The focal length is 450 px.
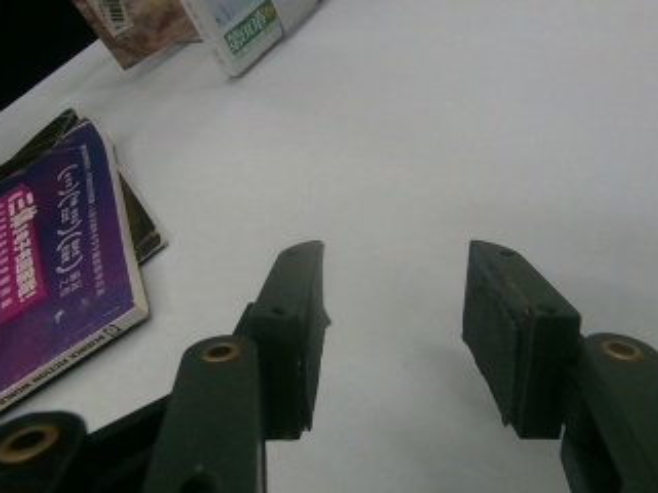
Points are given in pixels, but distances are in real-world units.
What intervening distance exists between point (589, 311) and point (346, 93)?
17.4 centimetres

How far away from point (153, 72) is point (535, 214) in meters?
0.35

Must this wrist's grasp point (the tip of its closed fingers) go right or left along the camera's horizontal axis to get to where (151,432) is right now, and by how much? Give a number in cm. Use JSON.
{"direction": "left", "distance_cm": 4.1}

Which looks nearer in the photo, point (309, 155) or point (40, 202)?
point (309, 155)

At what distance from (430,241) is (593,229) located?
2.08 inches

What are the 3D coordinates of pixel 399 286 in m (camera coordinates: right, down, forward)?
(0.025, 0.014, 0.153)

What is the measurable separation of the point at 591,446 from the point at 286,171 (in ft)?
0.59

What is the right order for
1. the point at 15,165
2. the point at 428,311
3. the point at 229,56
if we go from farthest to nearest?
the point at 15,165 → the point at 229,56 → the point at 428,311

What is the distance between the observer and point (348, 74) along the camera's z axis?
0.26 m

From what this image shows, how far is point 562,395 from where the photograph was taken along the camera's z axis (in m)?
0.07

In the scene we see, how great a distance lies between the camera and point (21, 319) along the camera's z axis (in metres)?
0.20

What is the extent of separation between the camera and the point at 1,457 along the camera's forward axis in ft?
0.17

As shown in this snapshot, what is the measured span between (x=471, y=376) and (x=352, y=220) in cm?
8.1

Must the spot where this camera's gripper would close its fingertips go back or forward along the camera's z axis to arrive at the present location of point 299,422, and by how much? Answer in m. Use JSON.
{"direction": "back", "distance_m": 0.036}

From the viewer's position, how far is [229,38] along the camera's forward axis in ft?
0.97

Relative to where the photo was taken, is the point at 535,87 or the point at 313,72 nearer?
the point at 535,87

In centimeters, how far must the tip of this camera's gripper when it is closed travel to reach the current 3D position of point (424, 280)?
4.3

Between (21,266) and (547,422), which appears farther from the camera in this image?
(21,266)

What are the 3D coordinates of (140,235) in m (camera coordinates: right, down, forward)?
(-0.092, -0.006, 0.225)

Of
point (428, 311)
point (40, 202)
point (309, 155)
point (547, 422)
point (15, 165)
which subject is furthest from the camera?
point (15, 165)

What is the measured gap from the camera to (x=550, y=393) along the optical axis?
71 millimetres

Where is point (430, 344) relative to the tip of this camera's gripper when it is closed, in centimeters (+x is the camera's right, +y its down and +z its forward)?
(1.6, 2.3, 2.4)

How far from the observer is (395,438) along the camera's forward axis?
4.81 inches

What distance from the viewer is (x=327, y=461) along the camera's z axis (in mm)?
125

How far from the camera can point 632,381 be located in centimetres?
5.9

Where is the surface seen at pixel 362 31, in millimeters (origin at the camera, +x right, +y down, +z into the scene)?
(22, -139, 289)

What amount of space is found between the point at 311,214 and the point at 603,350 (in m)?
0.14
